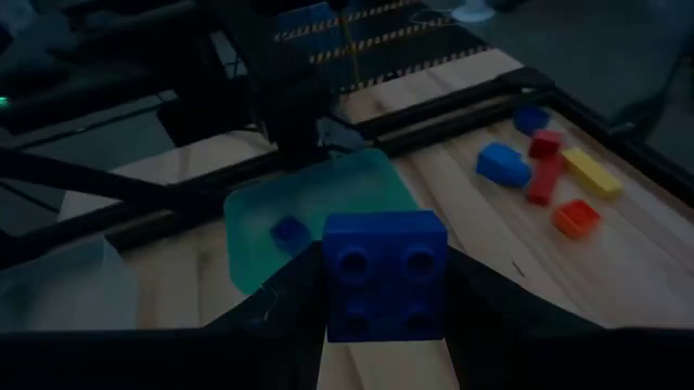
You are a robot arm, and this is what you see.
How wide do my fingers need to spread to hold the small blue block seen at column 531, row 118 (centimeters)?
Roughly 4.4 cm
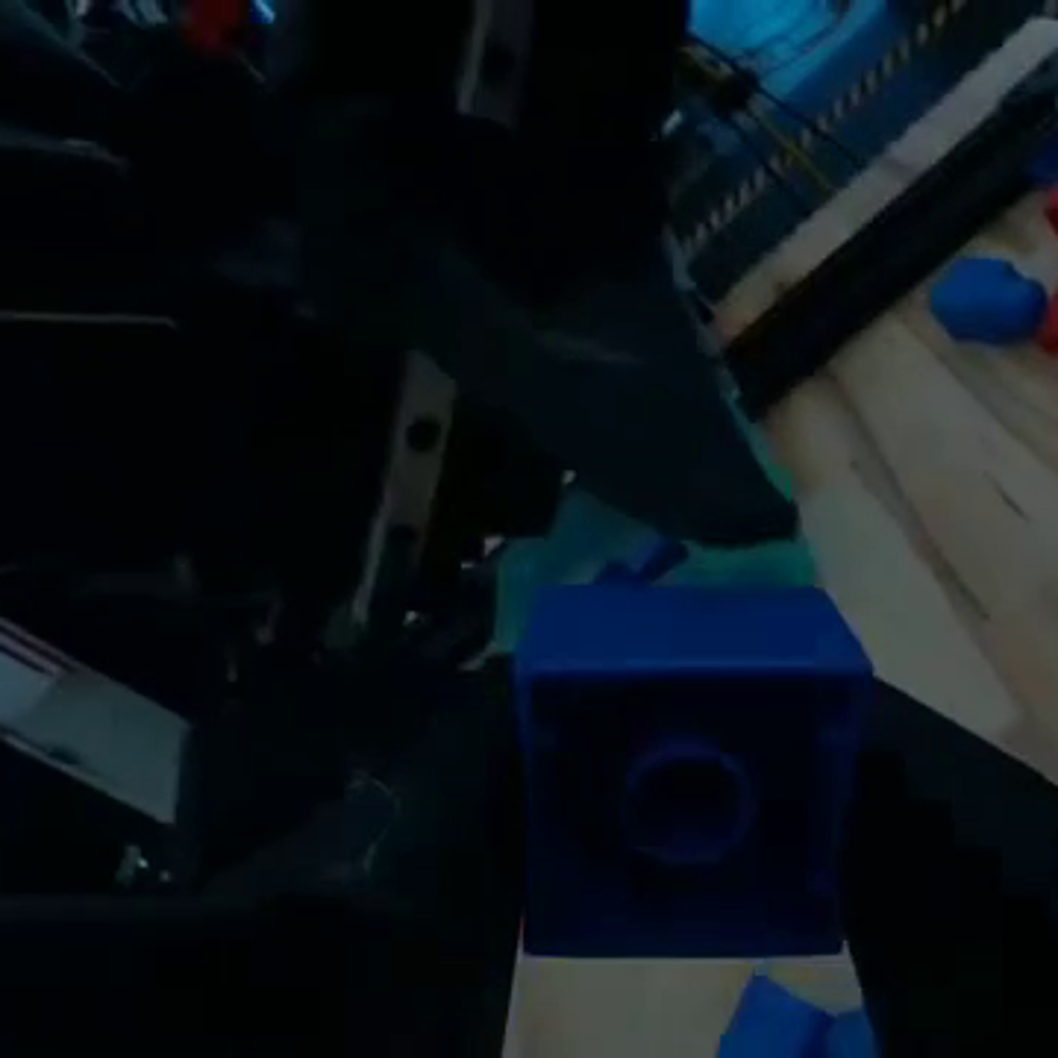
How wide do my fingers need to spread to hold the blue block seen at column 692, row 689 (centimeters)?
Roughly 3.0 cm
